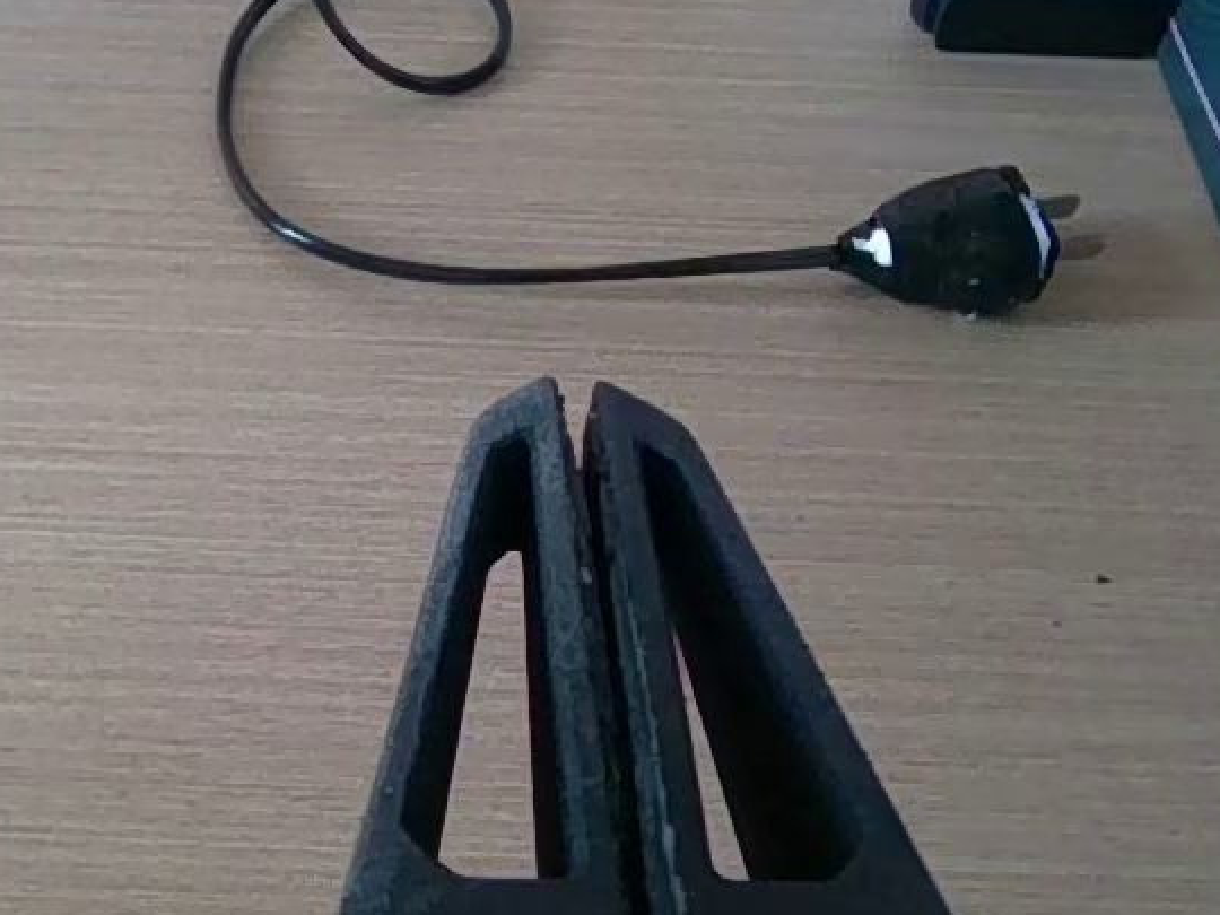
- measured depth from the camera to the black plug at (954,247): 14 inches
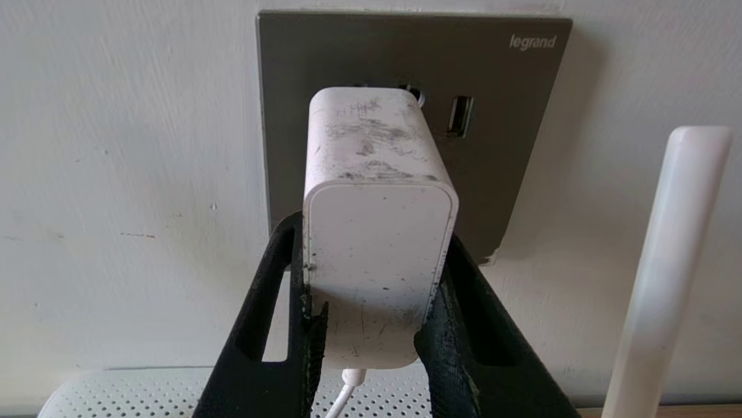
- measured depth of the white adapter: 3 inches
